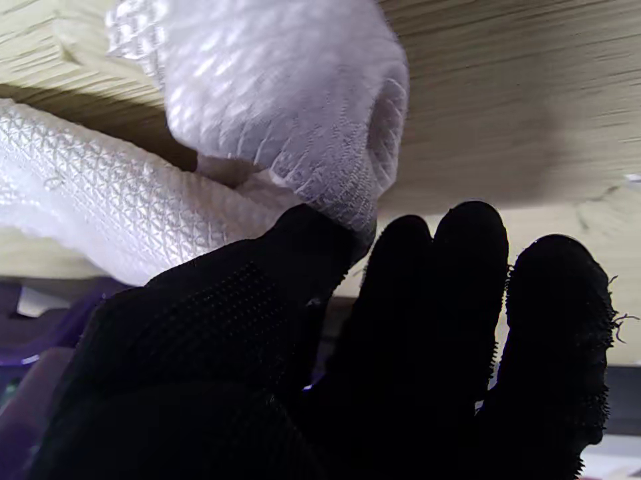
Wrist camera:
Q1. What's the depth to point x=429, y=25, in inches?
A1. Somewhere near 3.1 inches.

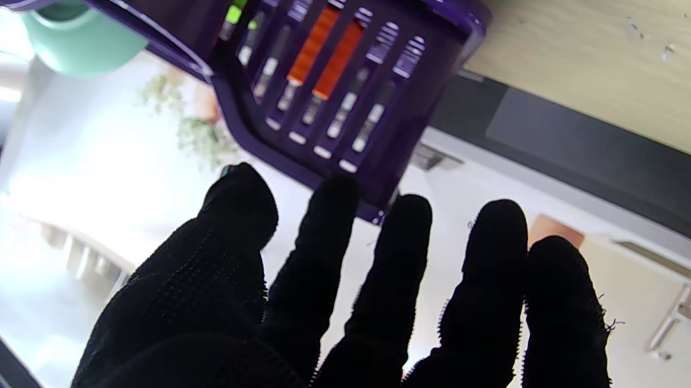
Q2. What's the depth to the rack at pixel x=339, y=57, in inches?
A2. Somewhere near 9.6 inches.

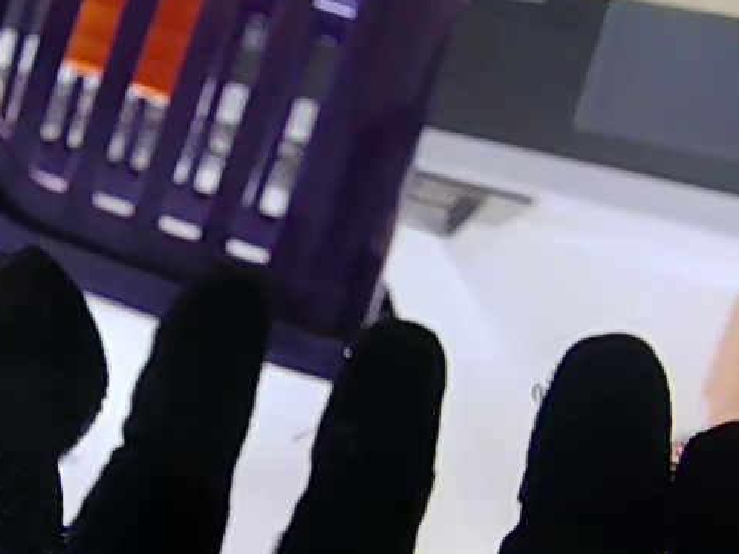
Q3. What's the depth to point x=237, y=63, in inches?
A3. Somewhere near 9.3 inches.

